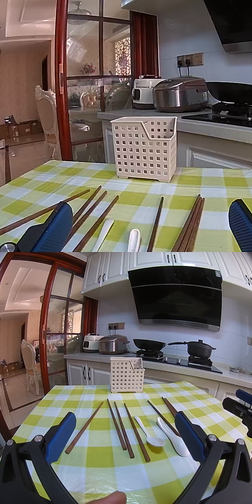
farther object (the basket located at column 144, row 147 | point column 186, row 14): point column 186, row 14
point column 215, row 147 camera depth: 75 cm
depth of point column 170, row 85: 121 cm
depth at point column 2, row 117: 531 cm
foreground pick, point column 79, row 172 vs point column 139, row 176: point column 139, row 176
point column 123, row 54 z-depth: 184 cm
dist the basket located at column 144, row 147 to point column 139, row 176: 8 cm
